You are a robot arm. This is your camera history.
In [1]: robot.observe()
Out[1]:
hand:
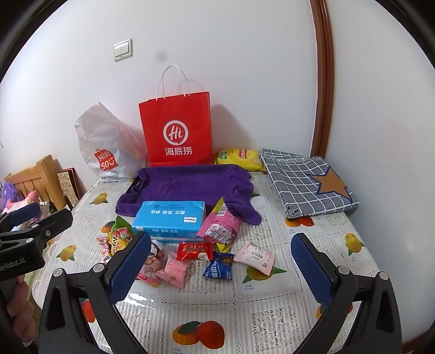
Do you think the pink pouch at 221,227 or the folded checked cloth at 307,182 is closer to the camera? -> pink pouch
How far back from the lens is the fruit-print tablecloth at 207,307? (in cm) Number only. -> 22.5
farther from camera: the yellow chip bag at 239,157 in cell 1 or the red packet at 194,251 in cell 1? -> yellow chip bag
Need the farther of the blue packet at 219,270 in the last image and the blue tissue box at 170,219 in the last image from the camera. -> blue tissue box
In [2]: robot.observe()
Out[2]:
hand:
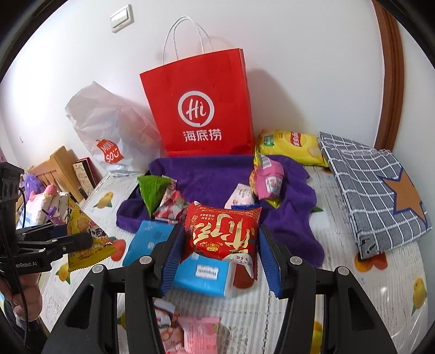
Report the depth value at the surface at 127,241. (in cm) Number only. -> 28.8
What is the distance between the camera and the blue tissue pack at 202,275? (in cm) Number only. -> 17.2
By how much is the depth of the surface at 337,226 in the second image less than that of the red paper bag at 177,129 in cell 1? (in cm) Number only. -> 26.3
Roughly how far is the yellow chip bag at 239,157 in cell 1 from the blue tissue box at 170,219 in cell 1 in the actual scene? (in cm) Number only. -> 36.0
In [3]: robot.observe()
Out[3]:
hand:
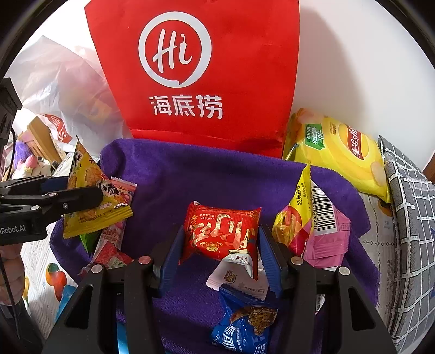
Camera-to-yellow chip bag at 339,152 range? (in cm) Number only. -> 17.0
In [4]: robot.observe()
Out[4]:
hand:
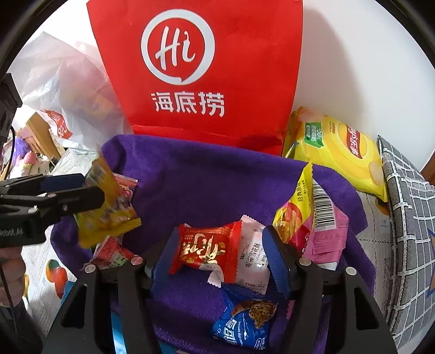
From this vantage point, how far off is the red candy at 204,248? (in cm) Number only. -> 13.1
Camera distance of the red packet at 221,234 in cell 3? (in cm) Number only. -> 10.3
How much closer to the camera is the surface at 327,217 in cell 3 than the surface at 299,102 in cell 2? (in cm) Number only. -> 29.0
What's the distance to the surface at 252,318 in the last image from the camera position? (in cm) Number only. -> 10.1
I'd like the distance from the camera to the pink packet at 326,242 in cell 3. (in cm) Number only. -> 8.5
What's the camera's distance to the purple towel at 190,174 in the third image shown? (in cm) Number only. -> 21.3
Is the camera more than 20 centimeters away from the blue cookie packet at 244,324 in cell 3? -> nope
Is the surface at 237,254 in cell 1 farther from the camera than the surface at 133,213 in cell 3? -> yep
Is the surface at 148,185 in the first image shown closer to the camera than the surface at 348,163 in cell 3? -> nope
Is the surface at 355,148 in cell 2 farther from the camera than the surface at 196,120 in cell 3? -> yep
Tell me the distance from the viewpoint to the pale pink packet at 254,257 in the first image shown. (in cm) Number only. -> 29.4
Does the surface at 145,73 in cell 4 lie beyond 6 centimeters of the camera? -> yep
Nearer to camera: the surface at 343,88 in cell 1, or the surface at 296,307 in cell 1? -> surface at 296,307 in cell 1
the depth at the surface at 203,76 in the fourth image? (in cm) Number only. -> 13.2
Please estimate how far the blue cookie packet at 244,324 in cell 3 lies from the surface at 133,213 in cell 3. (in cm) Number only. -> 17.1
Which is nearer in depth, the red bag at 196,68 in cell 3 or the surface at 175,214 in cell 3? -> red bag at 196,68 in cell 3
